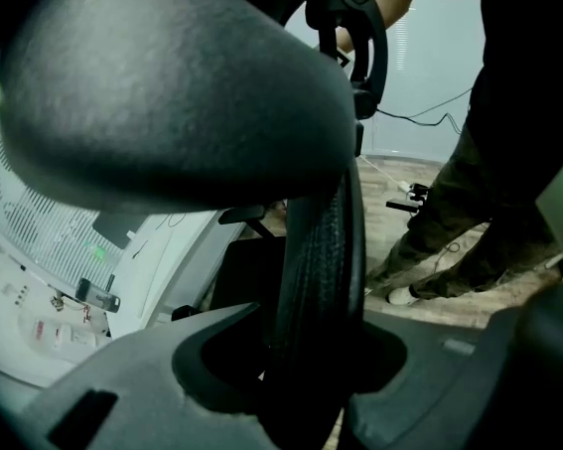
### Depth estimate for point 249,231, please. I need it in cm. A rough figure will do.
150

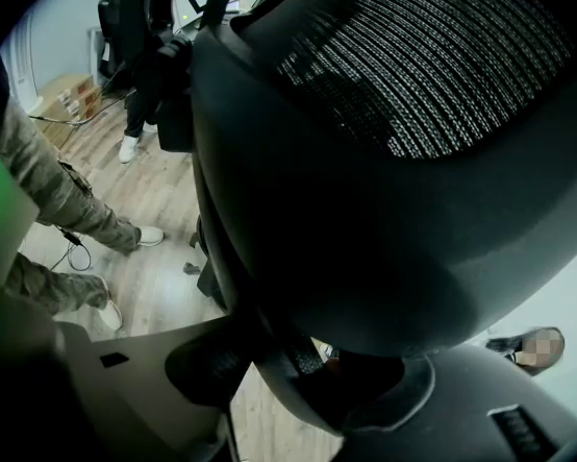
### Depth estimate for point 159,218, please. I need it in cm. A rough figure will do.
87

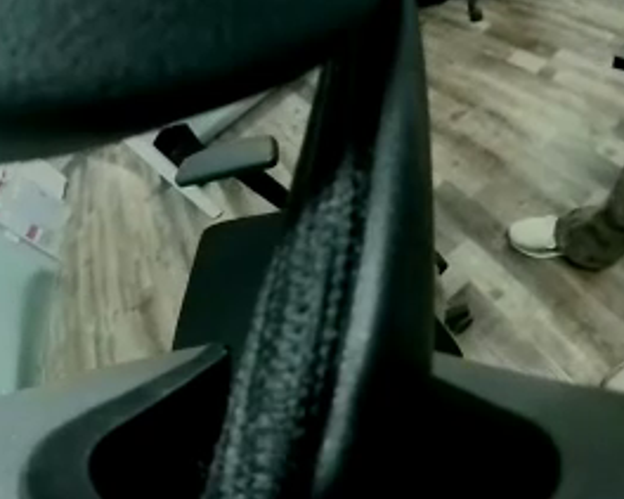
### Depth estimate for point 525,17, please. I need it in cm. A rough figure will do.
130

